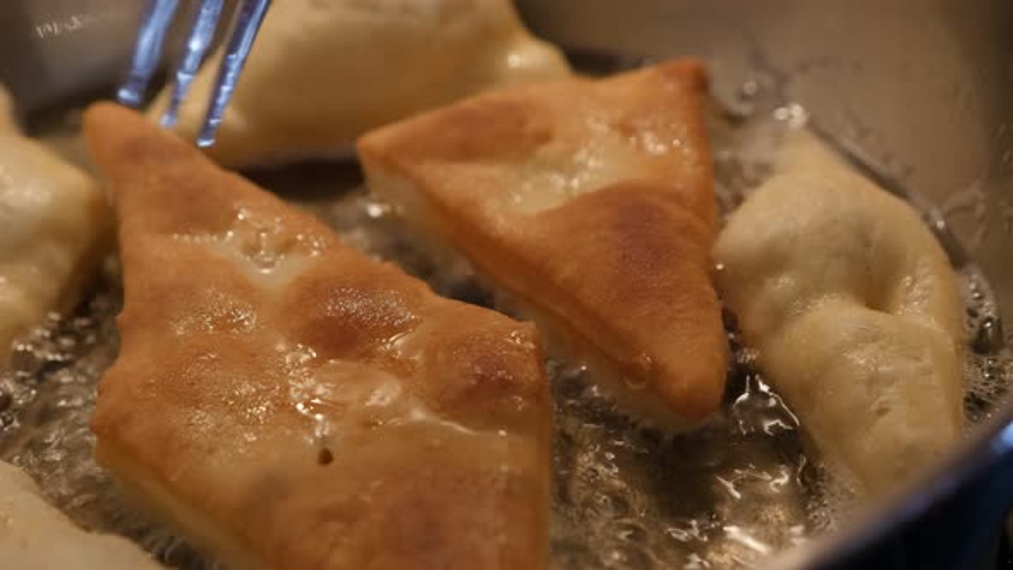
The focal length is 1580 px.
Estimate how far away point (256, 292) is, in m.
0.272
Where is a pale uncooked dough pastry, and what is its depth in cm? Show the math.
Location: (849, 315)
Endpoints: (780, 153), (914, 472)
Apparent span = √((914 − 780)² + (472 − 153)²) = 346 px
Real span ≈ 6.0 cm
Depth = focal length × real span ÷ apparent span = 1580 × 6.0 ÷ 346 = 27.4 cm
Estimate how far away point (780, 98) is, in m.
0.351
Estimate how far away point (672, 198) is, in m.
0.287
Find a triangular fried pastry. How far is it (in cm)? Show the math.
Location: (582, 222)
Endpoints: (455, 105), (723, 356)
Apparent span = √((723 − 455)² + (356 − 105)²) = 367 px
Real span ≈ 6.7 cm
Depth = focal length × real span ÷ apparent span = 1580 × 6.7 ÷ 367 = 28.8 cm
